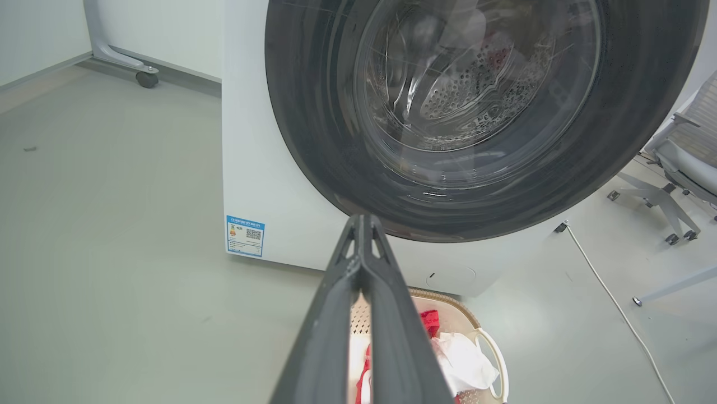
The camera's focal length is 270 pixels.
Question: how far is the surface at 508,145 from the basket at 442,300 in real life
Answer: The real-world distance between the basket at 442,300 and the surface at 508,145 is approximately 0.301m.

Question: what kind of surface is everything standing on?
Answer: a smooth grey-green floor

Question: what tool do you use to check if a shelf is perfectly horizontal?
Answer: a spirit level

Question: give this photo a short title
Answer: gripper facing a washing machine

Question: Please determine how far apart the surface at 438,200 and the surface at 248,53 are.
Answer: The vector from the surface at 438,200 to the surface at 248,53 has a length of 0.352m.

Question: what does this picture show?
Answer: a gripper points toward a white front-loading washing machine with a dark round door, and a basket with red and white cloth sits on the floor below.

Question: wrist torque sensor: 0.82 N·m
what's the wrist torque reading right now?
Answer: 0.82 N·m

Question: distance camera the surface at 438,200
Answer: Along the camera's viewing axis, the surface at 438,200 is 0.464m out.

